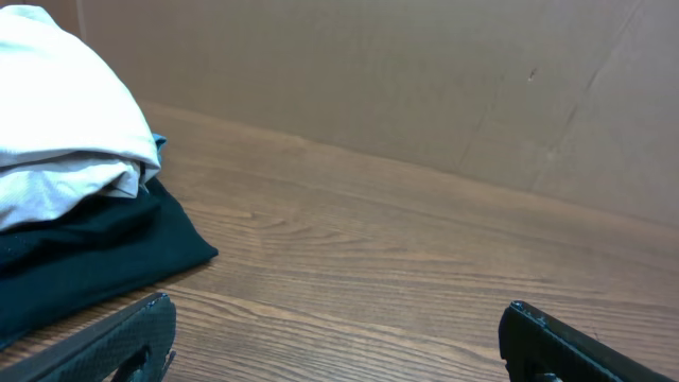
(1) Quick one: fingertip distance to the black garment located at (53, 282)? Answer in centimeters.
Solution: 23.1 cm.
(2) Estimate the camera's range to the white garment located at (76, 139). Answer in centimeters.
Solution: 22.9 cm.
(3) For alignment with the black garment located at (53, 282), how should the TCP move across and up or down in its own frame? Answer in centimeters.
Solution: 18.9 cm left and 8.1 cm down.
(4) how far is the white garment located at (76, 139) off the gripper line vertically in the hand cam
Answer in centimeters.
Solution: 0.3 cm up.
